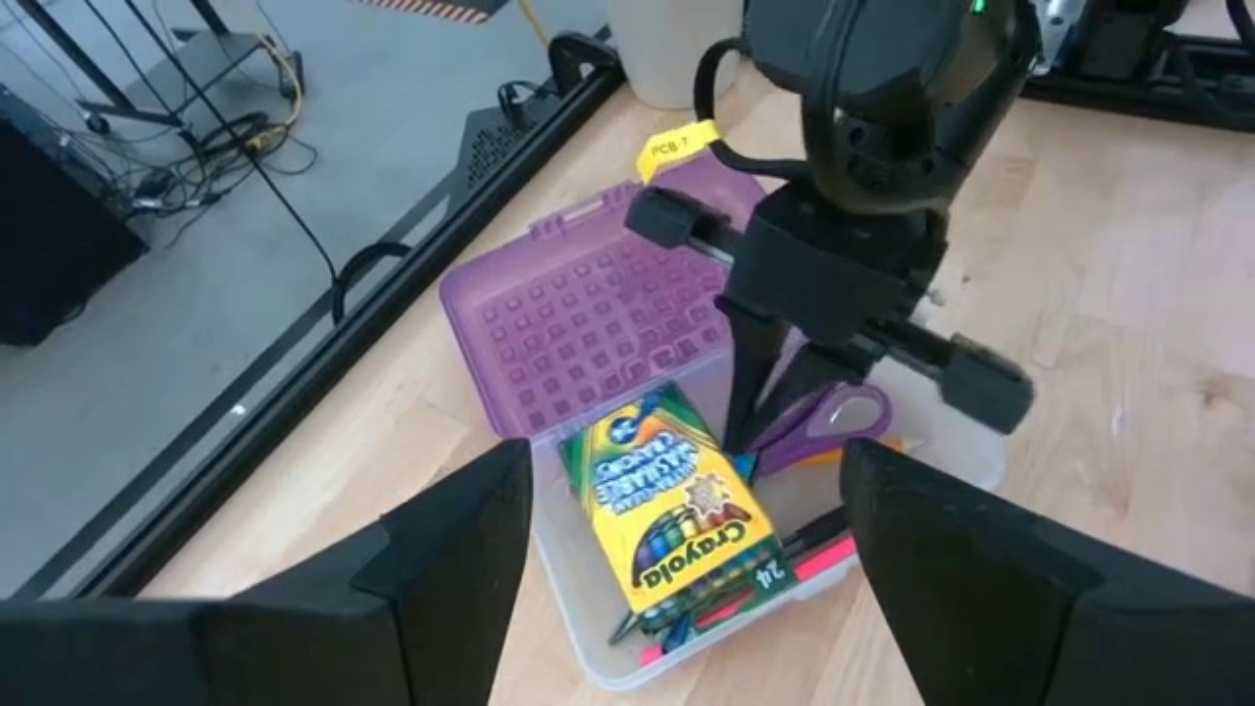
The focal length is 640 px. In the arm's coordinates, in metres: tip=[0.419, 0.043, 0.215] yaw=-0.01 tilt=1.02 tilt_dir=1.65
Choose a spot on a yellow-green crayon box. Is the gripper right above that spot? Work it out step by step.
Yellow-green crayon box: at (677, 516)
Going straight down, the gripper lands at: (730, 702)
Error right in the image ~ -0.016 m
Error up in the image ~ 0.070 m
Image right, in the arm's axes = (cos(yaw), sin(yaw)) = (cos(-0.01), sin(-0.01)) = (1.000, -0.010)
Image up, in the arm's axes = (-sin(yaw), cos(yaw)) = (0.010, 1.000)
Move = error right * image right + error up * image up = -0.016 * (1.000, -0.010) + 0.070 * (0.010, 1.000) = (-0.015, 0.070) m
New position = tip + move = (0.419, 0.043) + (-0.015, 0.070) = (0.404, 0.113) m
Distance to move = sqrt((-0.015)**2 + 0.070**2) = 0.072 m
Lined up (within 0.02 m)? 0.072 >= 0.02, so no
